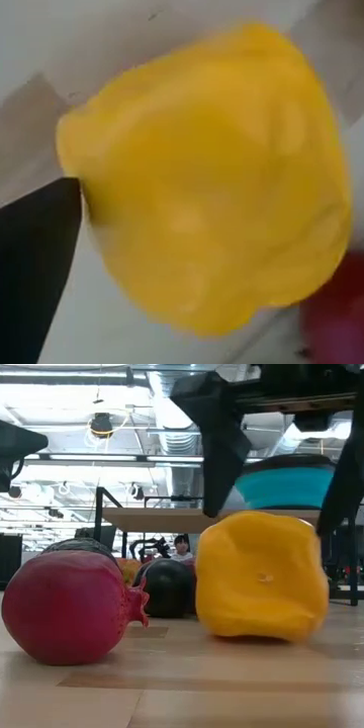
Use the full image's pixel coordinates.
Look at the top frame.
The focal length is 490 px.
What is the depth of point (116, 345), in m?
0.175
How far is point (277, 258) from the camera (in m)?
0.112
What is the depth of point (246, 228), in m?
0.110
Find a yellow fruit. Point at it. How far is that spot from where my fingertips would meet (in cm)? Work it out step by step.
Where the fingertips would meet: at (242, 200), depth ≈ 10.9 cm
Yellow fruit: at (210, 182), depth ≈ 10.7 cm
Ahead = object depth - fingertip depth = 10.7 - 10.9 = -0.2 cm
Right of the fingertips ≈ -0.7 cm
Down from the fingertips ≈ -0.4 cm
Straight-line distance = sqrt(ahead^2 + right^2 + down^2) = sqrt((-0.2)^2 + (-0.7)^2 + (-0.4)^2) = 0.8 cm
